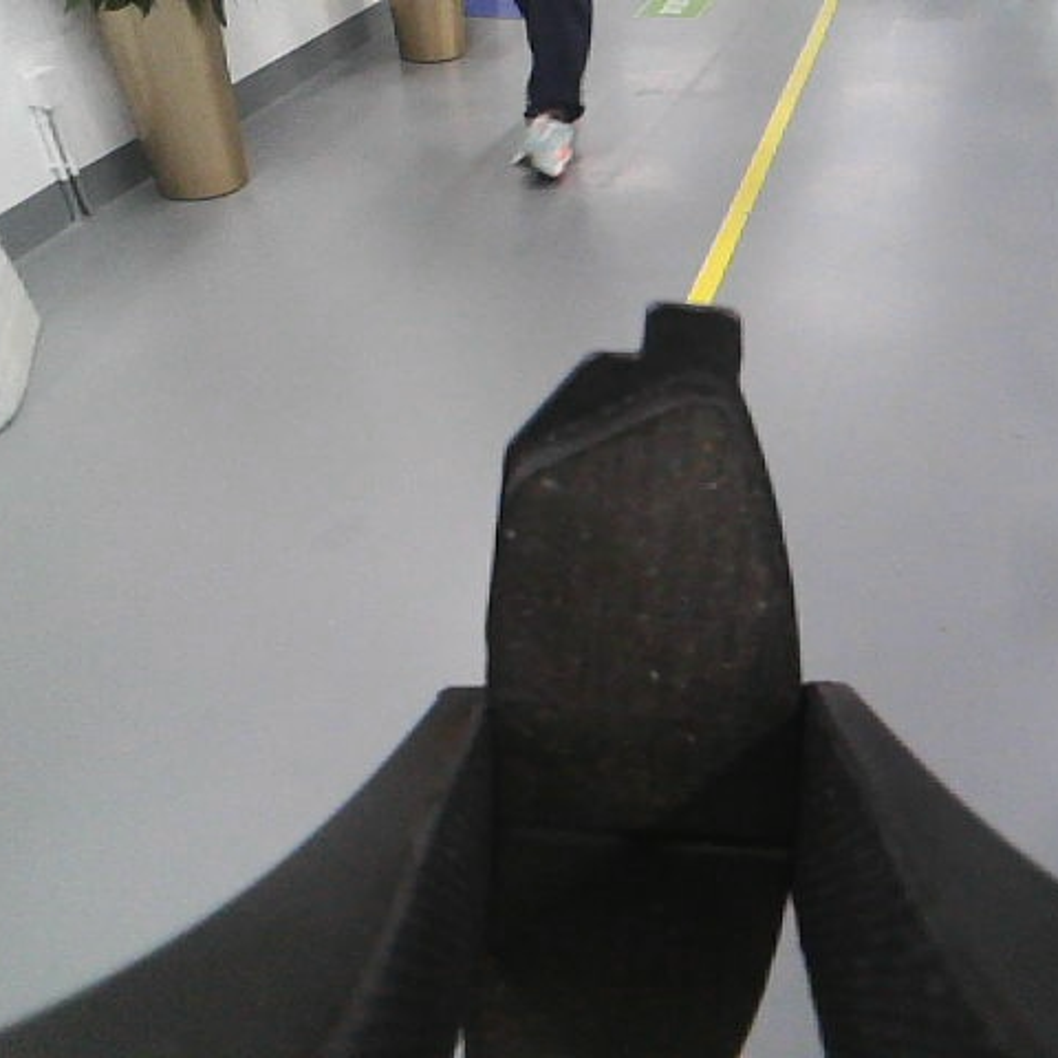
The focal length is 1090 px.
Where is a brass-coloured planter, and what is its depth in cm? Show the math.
Position in the image: (168, 54)
Edges: (131, 109), (233, 89)
Apparent size = sqrt((233 - 131)**2 + (109 - 89)**2) = 104 px
Physical size ~ 25.7 cm
Depth = focal length * physical size / apparent size = 1090 * 25.7 / 104 = 269.4 cm
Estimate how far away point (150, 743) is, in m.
1.432
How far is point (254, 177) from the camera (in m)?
3.100
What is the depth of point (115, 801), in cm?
135.9
